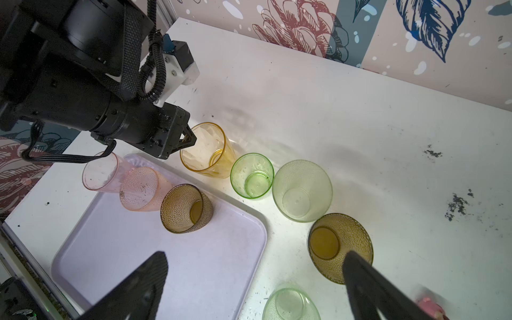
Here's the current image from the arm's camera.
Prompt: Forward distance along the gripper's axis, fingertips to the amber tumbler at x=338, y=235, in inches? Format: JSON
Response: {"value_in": 6.1}

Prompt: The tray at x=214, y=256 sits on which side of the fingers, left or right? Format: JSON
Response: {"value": "left"}

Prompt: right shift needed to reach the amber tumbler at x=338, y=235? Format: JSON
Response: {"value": true}

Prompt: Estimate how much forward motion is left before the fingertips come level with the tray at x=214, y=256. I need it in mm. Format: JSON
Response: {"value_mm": 158}

